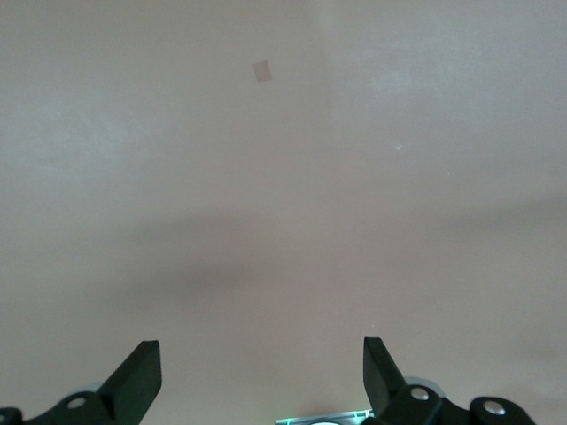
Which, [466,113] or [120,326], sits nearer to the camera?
[466,113]

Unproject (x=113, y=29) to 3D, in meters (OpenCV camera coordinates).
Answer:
(-0.265, -0.287, 0.523)

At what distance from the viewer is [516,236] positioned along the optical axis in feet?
1.907

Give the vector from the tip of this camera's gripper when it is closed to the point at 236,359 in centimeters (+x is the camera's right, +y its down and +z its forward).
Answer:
(-8.3, 21.0, 48.7)

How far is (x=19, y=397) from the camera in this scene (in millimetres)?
683

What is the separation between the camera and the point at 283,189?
0.574 metres

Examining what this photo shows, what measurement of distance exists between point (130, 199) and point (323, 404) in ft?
1.738

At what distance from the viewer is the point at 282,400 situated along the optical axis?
2.199 feet

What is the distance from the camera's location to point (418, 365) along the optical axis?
64.4 centimetres

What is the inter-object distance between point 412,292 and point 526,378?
288 mm

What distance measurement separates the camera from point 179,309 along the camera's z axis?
2.067 feet

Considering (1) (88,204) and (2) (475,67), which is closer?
(2) (475,67)

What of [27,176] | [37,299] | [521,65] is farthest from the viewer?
[37,299]

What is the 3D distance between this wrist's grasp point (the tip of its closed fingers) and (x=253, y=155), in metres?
0.431

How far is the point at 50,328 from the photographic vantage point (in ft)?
2.119

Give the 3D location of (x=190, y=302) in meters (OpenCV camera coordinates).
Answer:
(-0.174, 0.157, 0.626)

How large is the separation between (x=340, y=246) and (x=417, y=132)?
225mm

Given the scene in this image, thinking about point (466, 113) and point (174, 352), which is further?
point (174, 352)

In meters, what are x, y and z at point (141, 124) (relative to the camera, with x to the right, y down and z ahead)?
(-0.236, -0.150, 0.555)

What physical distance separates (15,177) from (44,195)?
2.15 inches

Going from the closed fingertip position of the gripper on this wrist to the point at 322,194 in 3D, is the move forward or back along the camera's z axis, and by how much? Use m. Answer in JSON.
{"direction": "forward", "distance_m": 0.409}

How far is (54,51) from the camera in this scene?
533 millimetres

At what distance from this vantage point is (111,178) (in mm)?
577

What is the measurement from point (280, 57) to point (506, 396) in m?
0.743

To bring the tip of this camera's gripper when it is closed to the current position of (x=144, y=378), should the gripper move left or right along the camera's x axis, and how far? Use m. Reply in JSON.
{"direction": "left", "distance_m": 0.045}

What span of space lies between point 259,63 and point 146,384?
497mm

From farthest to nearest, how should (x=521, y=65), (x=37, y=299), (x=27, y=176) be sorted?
1. (x=37, y=299)
2. (x=27, y=176)
3. (x=521, y=65)
